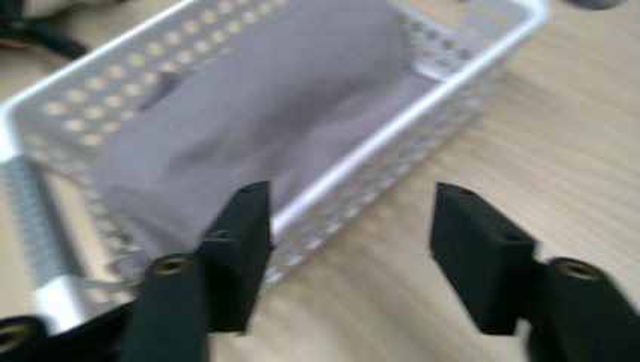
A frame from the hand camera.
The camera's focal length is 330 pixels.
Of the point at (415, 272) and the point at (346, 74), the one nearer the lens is the point at (415, 272).
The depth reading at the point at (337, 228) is one hundred ninety-eight millimetres.
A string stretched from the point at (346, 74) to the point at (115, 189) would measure one hundred seventy-one millimetres.
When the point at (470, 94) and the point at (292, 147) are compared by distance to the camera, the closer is the point at (470, 94).
